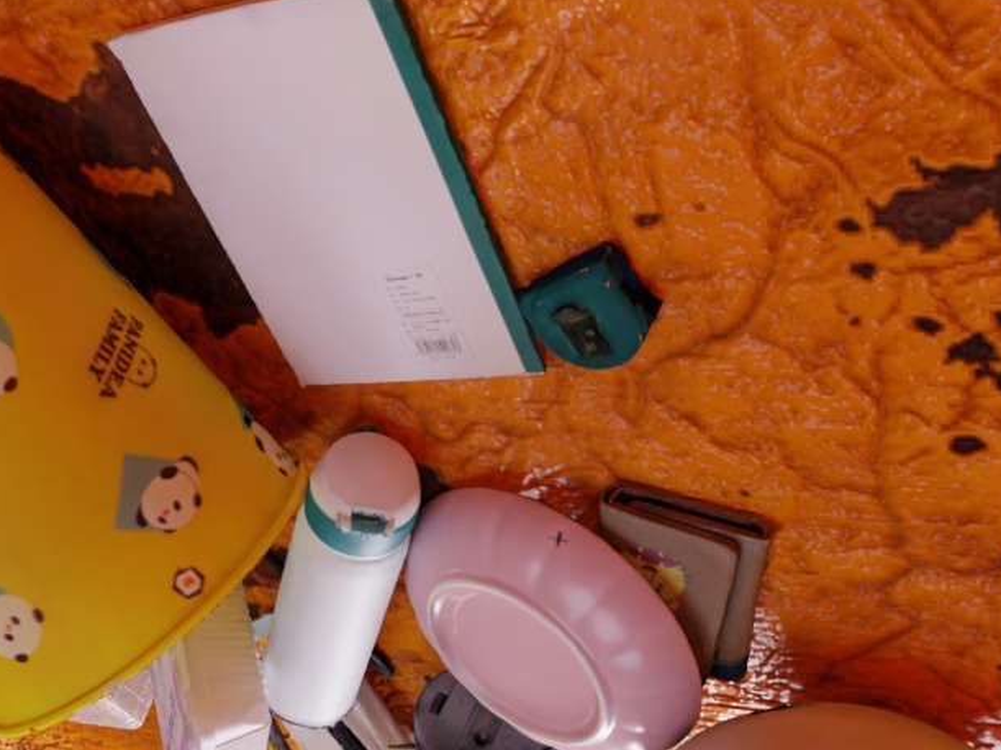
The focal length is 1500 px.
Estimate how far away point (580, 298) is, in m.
0.661
